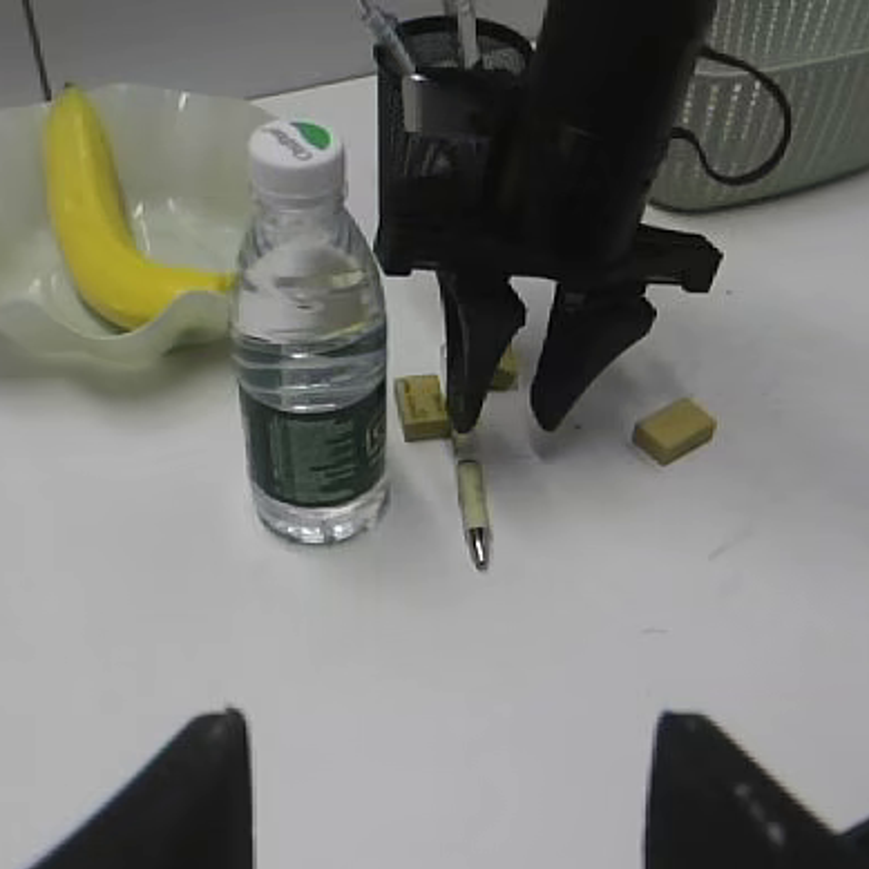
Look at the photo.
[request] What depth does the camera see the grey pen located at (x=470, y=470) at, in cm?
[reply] The grey pen located at (x=470, y=470) sits about 48.2 centimeters away.
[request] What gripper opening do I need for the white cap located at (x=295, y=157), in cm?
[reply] Somewhere near 2.9 centimeters.
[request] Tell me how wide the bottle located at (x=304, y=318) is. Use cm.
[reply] 5.5 centimeters
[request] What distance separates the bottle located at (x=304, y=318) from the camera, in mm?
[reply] About 373 millimeters from the camera.
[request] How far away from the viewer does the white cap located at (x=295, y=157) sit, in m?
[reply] I'd say 0.345 meters.
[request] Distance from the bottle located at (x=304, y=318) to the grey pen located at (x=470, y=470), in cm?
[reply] That's roughly 13.4 centimeters.
